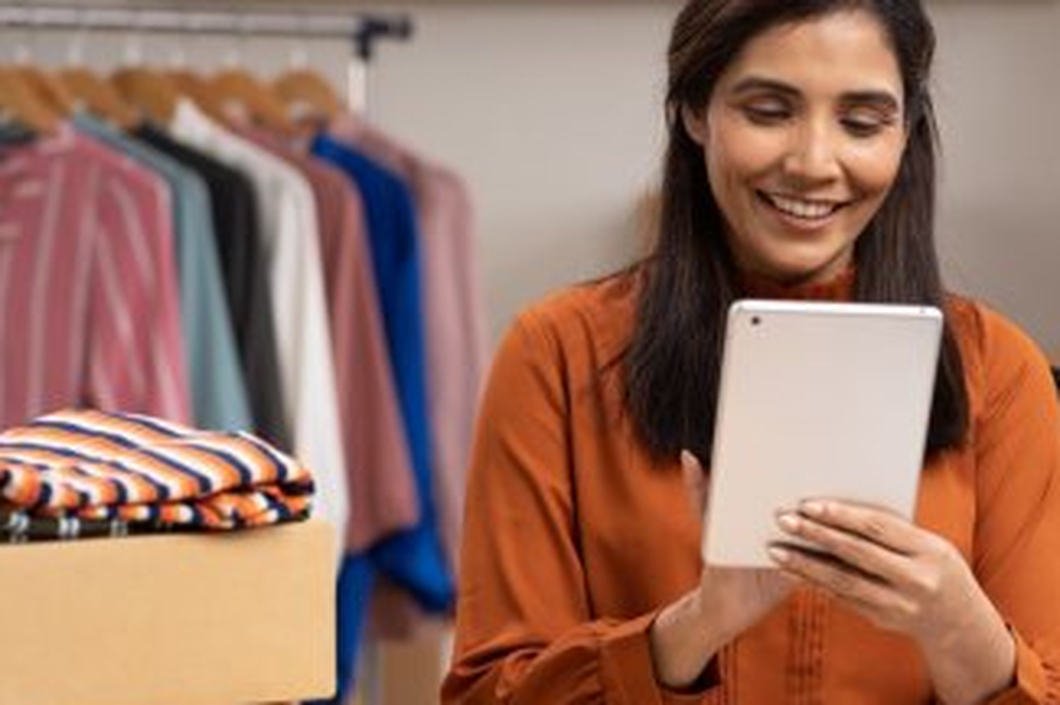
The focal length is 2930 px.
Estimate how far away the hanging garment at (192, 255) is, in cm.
365.2
